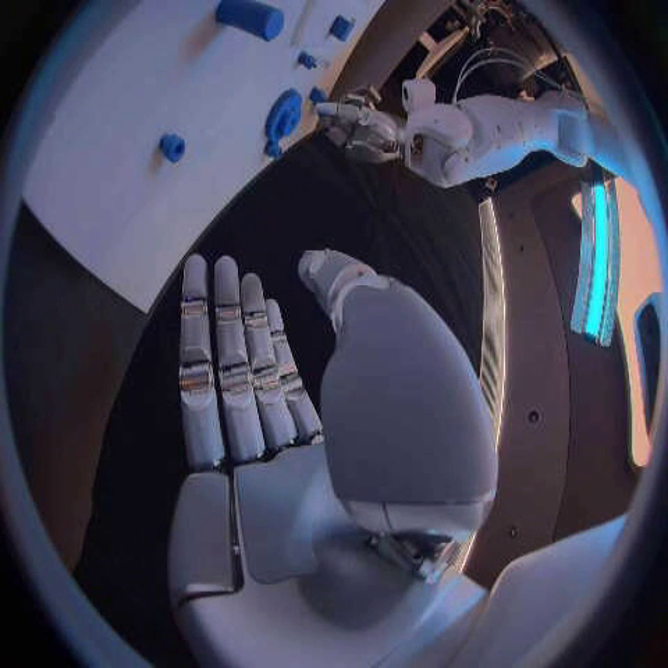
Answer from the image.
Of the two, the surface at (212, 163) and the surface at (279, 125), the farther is the surface at (279, 125).
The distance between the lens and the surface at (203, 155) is 11.4 centimetres.
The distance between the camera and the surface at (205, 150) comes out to 11.2 centimetres.
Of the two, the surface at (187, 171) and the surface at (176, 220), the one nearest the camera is the surface at (187, 171).
